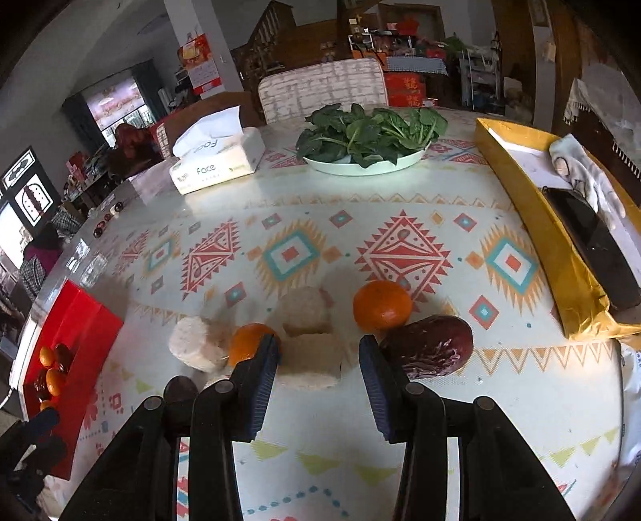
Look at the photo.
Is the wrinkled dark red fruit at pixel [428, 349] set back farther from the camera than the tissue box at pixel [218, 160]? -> No
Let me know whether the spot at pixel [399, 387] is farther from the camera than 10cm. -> No
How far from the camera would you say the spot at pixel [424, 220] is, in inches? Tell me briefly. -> The depth of the spot at pixel [424, 220] is 7.6in.
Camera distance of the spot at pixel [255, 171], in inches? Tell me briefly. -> The distance between the lens and the spot at pixel [255, 171] is 13.0in.
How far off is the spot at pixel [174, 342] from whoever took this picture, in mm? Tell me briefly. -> In camera coordinates, the spot at pixel [174, 342] has a depth of 135mm.
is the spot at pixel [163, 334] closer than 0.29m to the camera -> Yes
